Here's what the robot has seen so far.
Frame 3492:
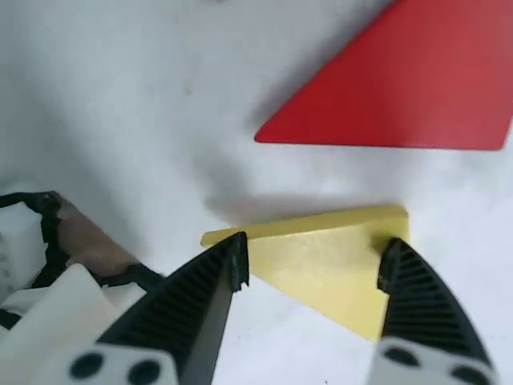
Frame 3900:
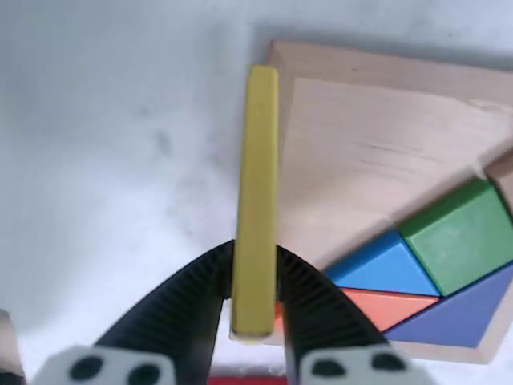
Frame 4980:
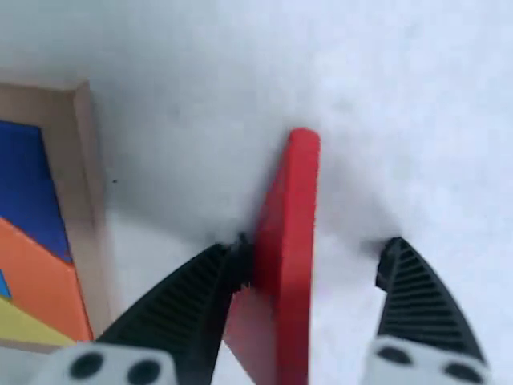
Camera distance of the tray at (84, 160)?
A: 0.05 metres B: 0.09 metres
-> B: 0.09 metres
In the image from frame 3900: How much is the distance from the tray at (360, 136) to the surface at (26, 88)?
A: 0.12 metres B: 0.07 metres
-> A: 0.12 metres
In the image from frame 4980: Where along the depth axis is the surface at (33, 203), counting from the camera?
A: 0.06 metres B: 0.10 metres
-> B: 0.10 metres
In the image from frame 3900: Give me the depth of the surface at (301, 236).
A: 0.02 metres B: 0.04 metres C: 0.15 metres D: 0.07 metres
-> C: 0.15 metres
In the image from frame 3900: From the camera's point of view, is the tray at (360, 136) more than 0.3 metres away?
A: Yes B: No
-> B: No
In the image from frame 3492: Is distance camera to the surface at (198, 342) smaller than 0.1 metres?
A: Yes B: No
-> A: Yes
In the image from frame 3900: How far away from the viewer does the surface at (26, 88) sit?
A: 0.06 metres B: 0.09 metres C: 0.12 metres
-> C: 0.12 metres
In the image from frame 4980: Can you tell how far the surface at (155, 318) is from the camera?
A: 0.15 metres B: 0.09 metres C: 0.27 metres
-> B: 0.09 metres
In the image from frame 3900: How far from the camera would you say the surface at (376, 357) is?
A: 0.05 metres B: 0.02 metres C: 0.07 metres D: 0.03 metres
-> C: 0.07 metres
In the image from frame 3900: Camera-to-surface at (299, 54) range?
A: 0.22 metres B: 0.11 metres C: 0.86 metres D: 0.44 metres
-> B: 0.11 metres
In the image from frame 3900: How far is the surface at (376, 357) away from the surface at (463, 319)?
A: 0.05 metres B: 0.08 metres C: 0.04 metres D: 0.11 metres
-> D: 0.11 metres
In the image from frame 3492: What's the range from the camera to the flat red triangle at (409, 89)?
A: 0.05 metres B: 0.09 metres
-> B: 0.09 metres
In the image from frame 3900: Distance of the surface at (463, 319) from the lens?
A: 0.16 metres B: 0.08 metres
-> A: 0.16 metres
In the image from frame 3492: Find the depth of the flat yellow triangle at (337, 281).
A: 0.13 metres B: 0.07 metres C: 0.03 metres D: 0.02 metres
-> A: 0.13 metres
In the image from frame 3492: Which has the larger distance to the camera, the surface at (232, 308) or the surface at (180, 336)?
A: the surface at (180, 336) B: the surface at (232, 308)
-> B: the surface at (232, 308)
